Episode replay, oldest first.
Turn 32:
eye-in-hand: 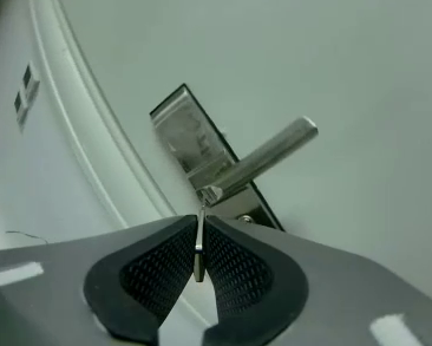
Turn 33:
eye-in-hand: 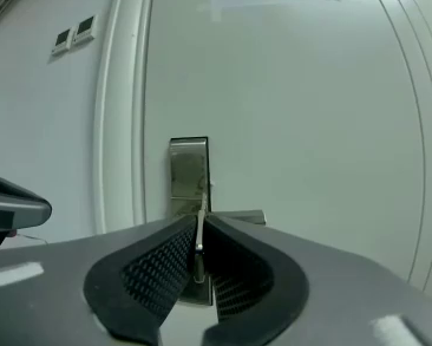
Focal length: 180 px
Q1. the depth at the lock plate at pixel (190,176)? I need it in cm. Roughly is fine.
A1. The depth is 30 cm.

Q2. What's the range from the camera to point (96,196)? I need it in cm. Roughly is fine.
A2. It's 32 cm away.

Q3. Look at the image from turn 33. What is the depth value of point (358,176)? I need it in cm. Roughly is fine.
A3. 27 cm from the camera.

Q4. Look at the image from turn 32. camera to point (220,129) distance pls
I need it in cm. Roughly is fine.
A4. Somewhere near 21 cm.

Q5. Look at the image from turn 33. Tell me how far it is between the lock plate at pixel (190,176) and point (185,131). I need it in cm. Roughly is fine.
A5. Approximately 8 cm.

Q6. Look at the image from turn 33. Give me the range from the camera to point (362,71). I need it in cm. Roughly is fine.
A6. Approximately 24 cm.

